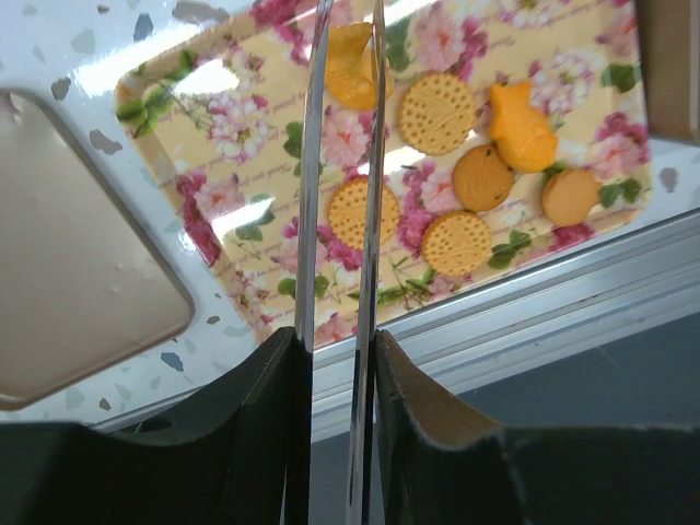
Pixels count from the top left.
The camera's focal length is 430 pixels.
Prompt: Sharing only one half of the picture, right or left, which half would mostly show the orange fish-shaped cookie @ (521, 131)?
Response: Right.

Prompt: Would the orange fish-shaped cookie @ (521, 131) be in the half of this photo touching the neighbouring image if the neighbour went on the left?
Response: No.

